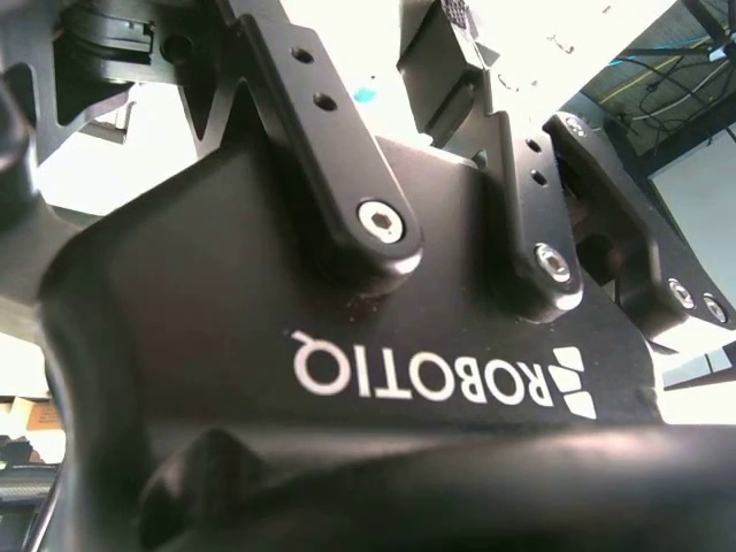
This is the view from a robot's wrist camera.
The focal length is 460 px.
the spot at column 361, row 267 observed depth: 6.2 centimetres
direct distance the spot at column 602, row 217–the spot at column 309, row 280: 8.1 centimetres
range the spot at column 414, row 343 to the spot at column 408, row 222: 1.8 centimetres
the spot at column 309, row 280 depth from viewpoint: 6.5 centimetres
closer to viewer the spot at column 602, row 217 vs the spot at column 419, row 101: the spot at column 602, row 217
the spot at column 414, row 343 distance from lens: 6.6 centimetres
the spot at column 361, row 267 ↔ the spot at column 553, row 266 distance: 3.7 centimetres
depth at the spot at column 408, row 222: 6.9 centimetres
